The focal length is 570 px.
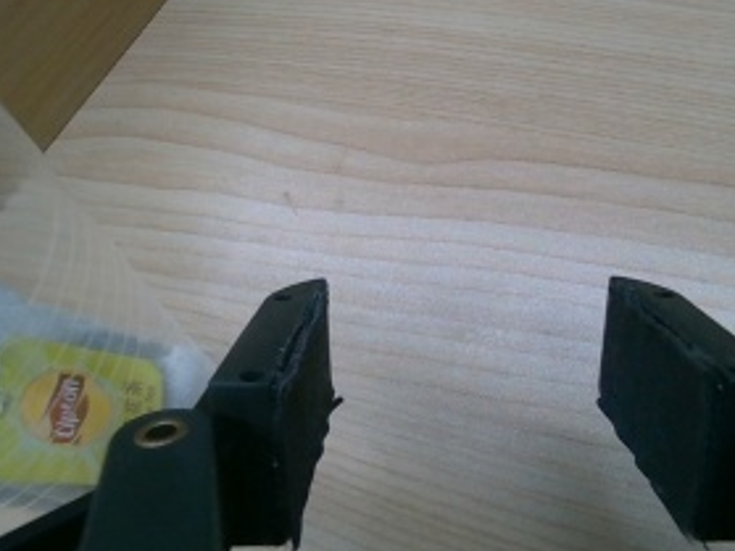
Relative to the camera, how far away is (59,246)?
0.588 feet

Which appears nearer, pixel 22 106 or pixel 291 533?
pixel 291 533

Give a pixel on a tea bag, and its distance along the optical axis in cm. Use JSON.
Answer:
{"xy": [46, 399], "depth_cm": 11.2}

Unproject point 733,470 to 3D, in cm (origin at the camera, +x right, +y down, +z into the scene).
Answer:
(4.5, 2.4, 6.6)

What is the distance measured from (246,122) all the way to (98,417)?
0.363ft

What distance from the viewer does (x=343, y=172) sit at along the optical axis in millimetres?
174

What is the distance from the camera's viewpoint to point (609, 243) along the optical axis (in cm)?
14.3

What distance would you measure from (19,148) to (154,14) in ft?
0.261

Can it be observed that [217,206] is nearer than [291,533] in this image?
No

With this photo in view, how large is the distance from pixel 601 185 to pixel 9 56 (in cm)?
18.3

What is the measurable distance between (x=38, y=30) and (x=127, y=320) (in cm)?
10.6

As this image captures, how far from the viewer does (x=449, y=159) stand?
0.551 ft

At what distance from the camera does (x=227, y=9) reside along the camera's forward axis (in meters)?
0.229

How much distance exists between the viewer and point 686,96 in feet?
0.532

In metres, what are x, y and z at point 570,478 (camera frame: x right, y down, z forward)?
(0.043, 0.043, 0.117)

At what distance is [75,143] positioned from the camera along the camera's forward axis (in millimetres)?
204

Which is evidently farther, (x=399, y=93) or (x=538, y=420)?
(x=399, y=93)

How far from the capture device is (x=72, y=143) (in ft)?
0.669
